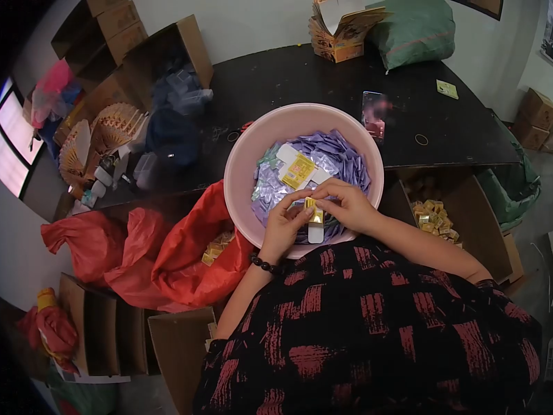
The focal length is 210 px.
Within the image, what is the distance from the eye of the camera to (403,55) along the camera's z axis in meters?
0.629

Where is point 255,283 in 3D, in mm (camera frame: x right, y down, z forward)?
(-43, 140, 376)

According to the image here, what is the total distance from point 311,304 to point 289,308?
28 millimetres

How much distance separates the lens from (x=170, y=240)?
1.973 feet

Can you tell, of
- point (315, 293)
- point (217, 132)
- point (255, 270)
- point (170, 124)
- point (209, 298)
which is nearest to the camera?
point (315, 293)

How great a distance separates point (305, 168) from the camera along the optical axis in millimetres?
514

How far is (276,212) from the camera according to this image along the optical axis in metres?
0.394

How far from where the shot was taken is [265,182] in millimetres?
547

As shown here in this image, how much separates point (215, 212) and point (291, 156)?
0.271 metres

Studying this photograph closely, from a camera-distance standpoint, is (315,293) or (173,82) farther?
(173,82)

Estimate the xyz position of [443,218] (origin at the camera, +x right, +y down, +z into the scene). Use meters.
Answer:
(0.719, 0.052, 0.712)

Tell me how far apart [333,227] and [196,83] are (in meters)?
0.938

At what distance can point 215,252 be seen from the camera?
0.689 meters

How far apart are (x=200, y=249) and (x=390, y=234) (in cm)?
60.5

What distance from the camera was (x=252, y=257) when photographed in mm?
379

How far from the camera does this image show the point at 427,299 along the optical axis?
176mm

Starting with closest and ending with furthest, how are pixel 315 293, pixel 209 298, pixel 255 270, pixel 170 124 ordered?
pixel 315 293, pixel 255 270, pixel 209 298, pixel 170 124

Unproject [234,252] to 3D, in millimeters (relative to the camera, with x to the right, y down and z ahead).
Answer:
(-123, 128, 600)

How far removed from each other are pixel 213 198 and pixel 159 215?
268 millimetres

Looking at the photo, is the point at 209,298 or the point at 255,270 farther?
the point at 209,298

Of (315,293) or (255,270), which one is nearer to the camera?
(315,293)

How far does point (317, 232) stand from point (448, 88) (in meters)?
0.899

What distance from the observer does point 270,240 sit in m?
0.388
